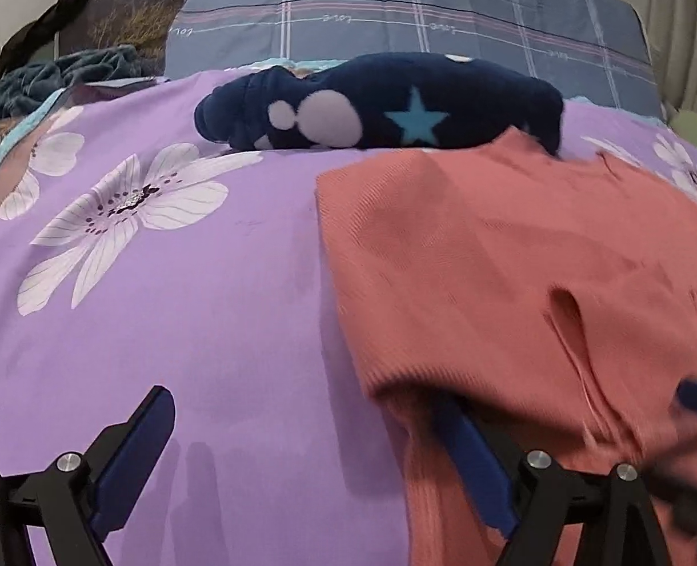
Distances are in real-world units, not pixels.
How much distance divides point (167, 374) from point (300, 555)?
9.3 cm

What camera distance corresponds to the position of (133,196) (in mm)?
280

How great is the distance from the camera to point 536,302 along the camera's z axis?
0.15 metres

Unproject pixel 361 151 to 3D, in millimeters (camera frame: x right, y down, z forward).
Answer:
(13, -116, 295)

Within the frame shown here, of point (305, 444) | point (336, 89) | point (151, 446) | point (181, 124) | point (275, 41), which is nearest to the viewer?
point (151, 446)

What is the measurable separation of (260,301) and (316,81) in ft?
0.75

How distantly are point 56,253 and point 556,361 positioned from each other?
1.172 ft

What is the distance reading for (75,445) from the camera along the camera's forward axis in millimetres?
107

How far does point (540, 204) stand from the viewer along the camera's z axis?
8.09 inches

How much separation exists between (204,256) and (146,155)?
0.811ft

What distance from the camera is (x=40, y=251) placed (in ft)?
0.74

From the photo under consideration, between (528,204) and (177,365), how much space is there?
0.723 ft

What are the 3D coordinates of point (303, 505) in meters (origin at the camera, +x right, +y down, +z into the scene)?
(-0.013, 0.074, 0.100)

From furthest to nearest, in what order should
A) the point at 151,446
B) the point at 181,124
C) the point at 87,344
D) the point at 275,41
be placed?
the point at 275,41, the point at 181,124, the point at 87,344, the point at 151,446

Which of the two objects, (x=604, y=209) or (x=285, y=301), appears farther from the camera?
(x=604, y=209)

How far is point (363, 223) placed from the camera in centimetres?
15.0

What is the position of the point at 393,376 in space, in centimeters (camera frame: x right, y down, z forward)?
(1.3, 2.7, 9.9)

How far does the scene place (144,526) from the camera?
0.09m

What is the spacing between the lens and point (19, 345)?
0.15 meters

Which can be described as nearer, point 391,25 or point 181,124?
point 181,124

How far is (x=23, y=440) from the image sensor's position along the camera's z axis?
106 millimetres

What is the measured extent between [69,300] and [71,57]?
92.4cm

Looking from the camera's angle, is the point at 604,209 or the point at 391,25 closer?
the point at 604,209
